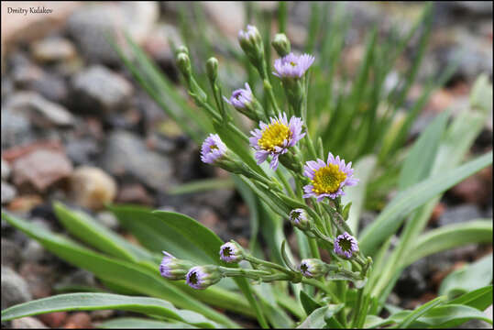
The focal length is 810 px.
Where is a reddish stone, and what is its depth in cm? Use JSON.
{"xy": [40, 169], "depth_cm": 49.1}
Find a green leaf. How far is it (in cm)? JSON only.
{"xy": [415, 202], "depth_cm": 39.7}
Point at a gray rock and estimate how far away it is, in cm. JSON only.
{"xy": [136, 160], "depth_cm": 53.6}
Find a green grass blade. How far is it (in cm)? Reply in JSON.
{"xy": [450, 238], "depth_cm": 43.9}
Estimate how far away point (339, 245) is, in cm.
30.8
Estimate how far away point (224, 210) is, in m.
0.510
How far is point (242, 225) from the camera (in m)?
0.495
